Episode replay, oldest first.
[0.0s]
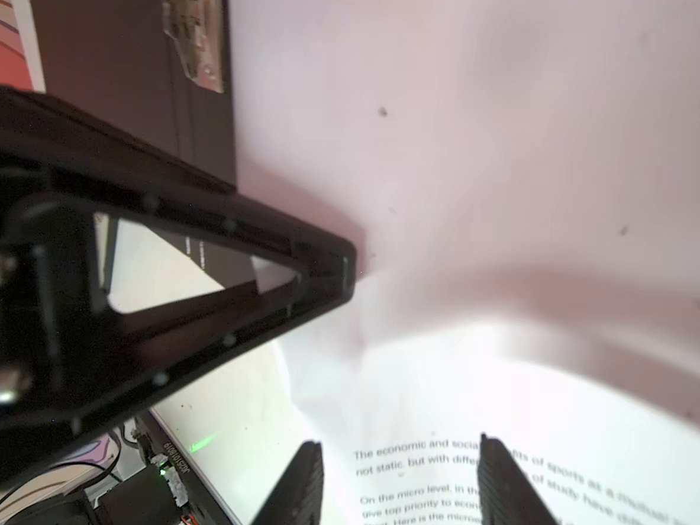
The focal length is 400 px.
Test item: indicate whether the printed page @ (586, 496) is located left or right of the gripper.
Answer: Right.
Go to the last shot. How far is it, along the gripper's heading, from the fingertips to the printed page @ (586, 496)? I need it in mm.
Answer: ~11 mm.
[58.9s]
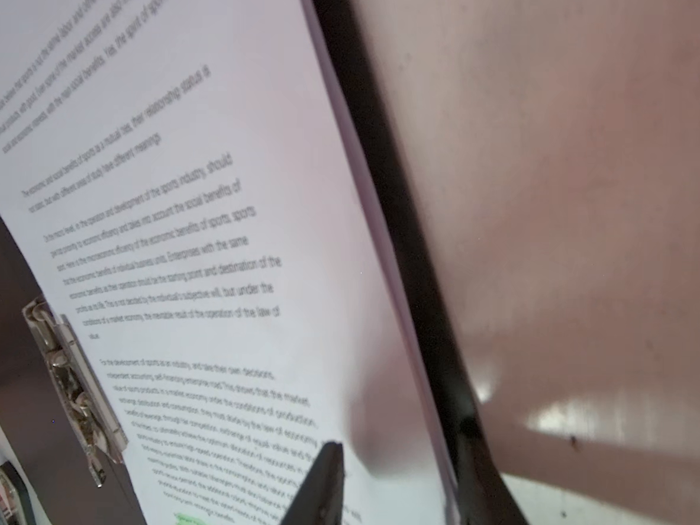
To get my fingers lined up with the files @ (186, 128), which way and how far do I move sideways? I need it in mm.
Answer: Left: 49 mm.
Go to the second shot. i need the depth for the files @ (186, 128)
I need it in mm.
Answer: ~98 mm.
